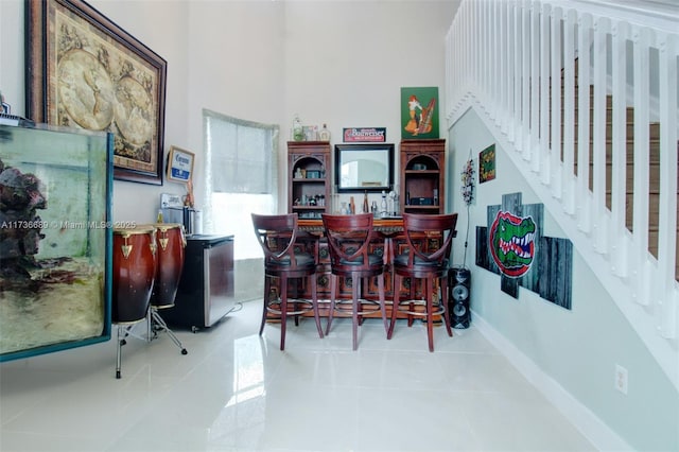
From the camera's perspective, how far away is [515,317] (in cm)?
204

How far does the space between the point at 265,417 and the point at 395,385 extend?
0.80 metres

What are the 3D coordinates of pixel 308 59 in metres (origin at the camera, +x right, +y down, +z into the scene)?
(-0.44, -2.32, 3.88)

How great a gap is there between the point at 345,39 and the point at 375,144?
1.52 metres

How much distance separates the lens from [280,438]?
4.41ft

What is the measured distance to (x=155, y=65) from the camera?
263 centimetres

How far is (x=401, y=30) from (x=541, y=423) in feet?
14.4

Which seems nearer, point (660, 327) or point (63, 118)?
point (660, 327)

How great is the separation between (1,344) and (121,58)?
2.19m

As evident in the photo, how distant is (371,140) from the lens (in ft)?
12.6

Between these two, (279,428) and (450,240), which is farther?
(450,240)

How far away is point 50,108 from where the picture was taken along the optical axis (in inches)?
71.8

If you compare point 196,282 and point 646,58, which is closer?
point 646,58

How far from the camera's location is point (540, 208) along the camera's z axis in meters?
1.74

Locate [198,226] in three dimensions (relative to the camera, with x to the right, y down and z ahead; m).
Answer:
(-1.49, 0.01, 2.94)

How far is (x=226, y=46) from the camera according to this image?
133 inches

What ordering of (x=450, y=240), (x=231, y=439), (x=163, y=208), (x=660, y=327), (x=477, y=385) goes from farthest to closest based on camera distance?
(x=163, y=208) > (x=450, y=240) > (x=477, y=385) > (x=231, y=439) > (x=660, y=327)

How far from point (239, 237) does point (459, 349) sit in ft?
9.13

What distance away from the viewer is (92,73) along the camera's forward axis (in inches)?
82.2

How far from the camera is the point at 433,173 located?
361 cm

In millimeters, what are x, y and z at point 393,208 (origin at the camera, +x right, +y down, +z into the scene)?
(714, -233, 3705)

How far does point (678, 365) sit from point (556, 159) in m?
1.05

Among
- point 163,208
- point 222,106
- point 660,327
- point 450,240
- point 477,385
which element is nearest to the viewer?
point 660,327
